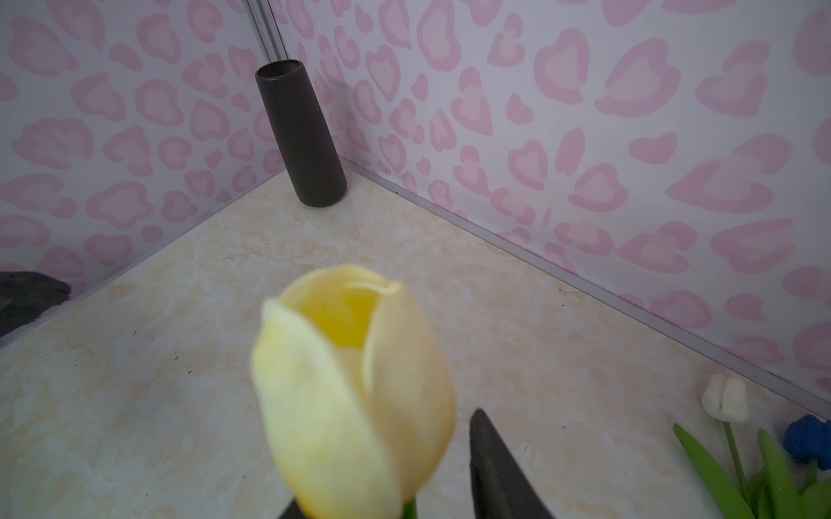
[request] Seen from the wrist camera, if the gripper carried a box over to the pale yellow flower at pixel (725, 393), which way would the gripper move, left or right?
[reply] right
[request] Which direction, left or right, would a camera pan that heads toward the pale yellow flower at pixel (725, 393)?
[reply] right
